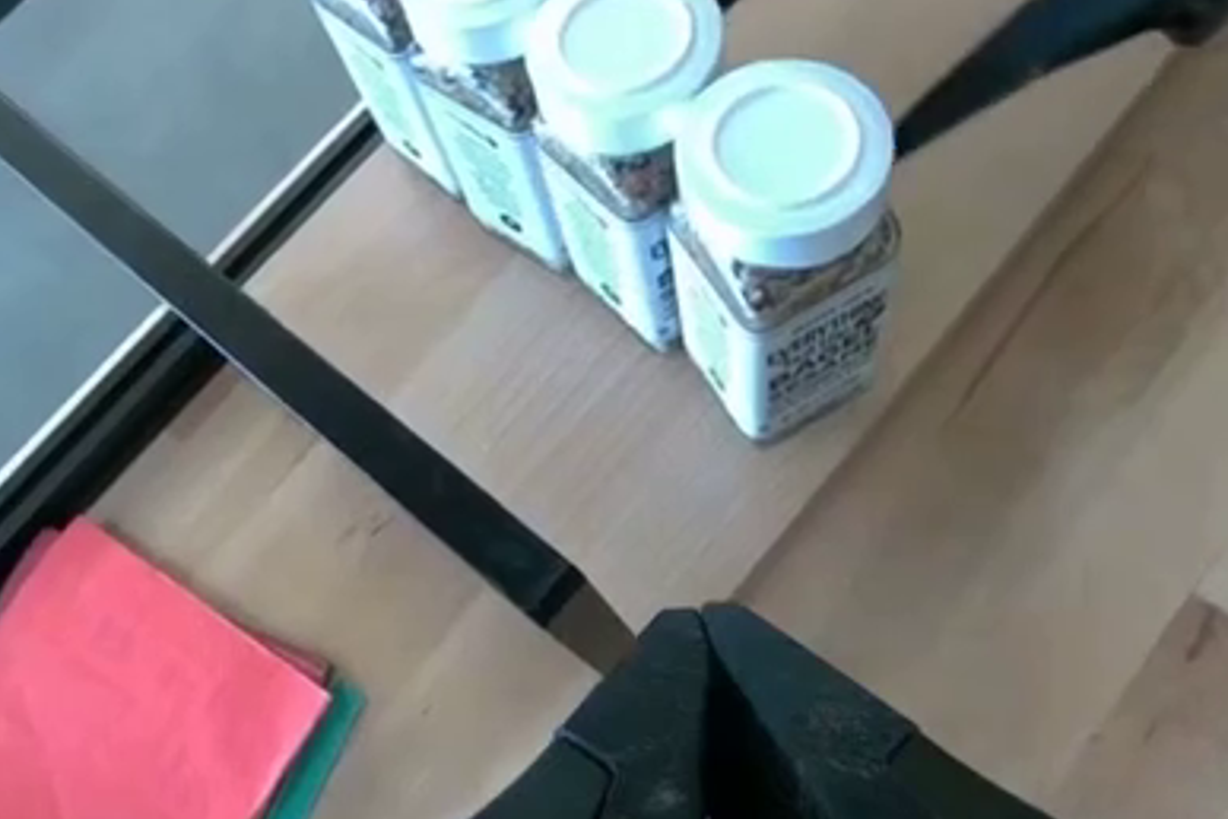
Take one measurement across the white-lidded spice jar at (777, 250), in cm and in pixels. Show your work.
Physical size ≈ 5.0 cm
Endpoints: (674, 250), (896, 250)
Apparent size = 896 - 674 = 222 px
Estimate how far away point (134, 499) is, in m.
0.38
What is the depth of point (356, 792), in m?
0.33
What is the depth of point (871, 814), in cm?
6.2
